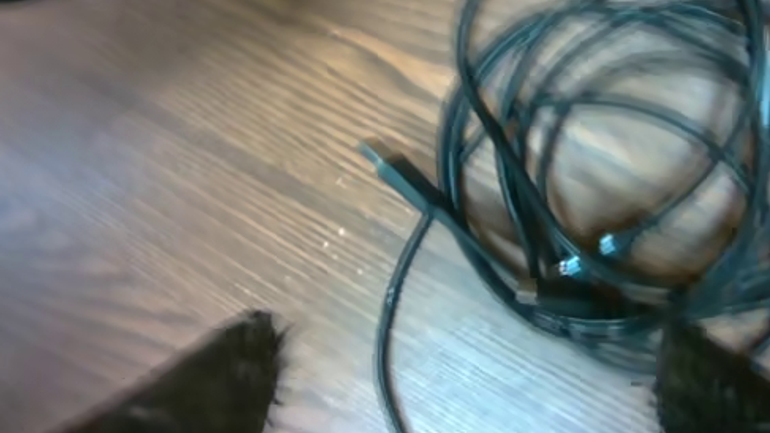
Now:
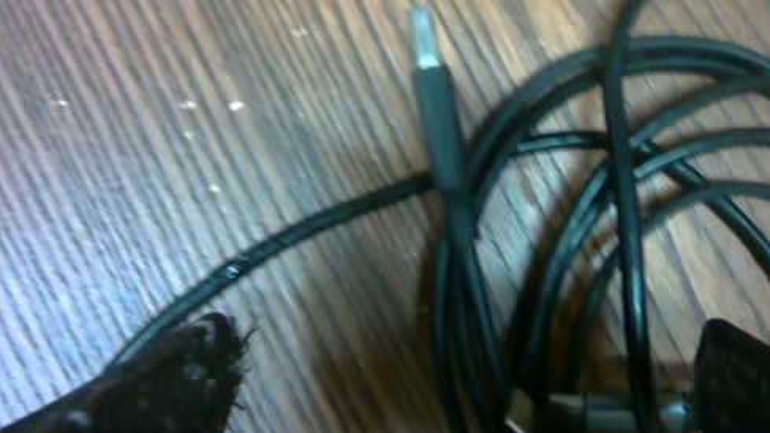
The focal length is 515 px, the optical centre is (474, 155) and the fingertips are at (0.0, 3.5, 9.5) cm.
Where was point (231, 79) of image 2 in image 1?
[331, 221]
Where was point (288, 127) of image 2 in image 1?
[366, 224]
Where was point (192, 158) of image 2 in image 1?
[341, 265]
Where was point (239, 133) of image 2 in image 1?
[351, 242]
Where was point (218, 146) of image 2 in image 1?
[347, 252]
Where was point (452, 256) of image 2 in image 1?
[456, 235]
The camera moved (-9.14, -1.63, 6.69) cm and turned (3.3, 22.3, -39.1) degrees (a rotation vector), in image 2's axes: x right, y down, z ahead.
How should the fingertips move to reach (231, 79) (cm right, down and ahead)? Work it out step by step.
Same point in image 1: (331, 221)
Lens distortion: small
Corrected for the turn = (331, 221) rotated by (-3.3, -22.3, 39.1) degrees = (66, 61)
Disparity in x = 66 − 231 = -165 px
Pixels from centre = 66 − 474 = -408 px
Depth = (focal length × move right − pixels from centre × move ahead) / disparity = (515 × (-9.14) − (-408) × 6.69) / (-165) = (-4707.1 − (-2729.52)) / (-165) = -1977.58 / (-165) = 12.0 cm
Right of the camera = (x − centre x) × depth / focal length = (231 − 474) × 12.0 / 515 = -5.7 cm
Down from the camera = (y − centre y) × depth / focal length = (79 − 155) × 12.0 / 515 = -1.8 cm
From the fingertips = (right, down, depth) − fingertips = (-5.7, -1.8, 12.0) − (0.0, 3.5, 9.5) = (-5.7, -5.3, 2.5) cm
Is that point where the fingertips would close? no
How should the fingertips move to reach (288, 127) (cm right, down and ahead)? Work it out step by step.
Same point in image 1: (366, 224)
Lens distortion: small
Corrected for the turn = (366, 224) rotated by (-3.3, -22.3, 39.1) degrees = (104, 93)
Disparity in x = 104 − 288 = -184 px
Pixels from centre = 104 − 474 = -370 px
Depth = (focal length × move right − pixels from centre × move ahead) / disparity = (515 × (-9.14) − (-370) × 6.69) / (-184) = (-4707.1 − (-2475.3)) / (-184) = -2231.8 / (-184) = 12.1 cm
Right of the camera = (x − centre x) × depth / focal length = (288 − 474) × 12.1 / 515 = -4.4 cm
Down from the camera = (y − centre y) × depth / focal length = (127 − 155) × 12.1 / 515 = -0.7 cm
From the fingertips = (right, down, depth) − fingertips = (-4.4, -0.7, 12.1) − (0.0, 3.5, 9.5) = (-4.4, -4.2, 2.6) cm
Is that point where the fingertips would close? no
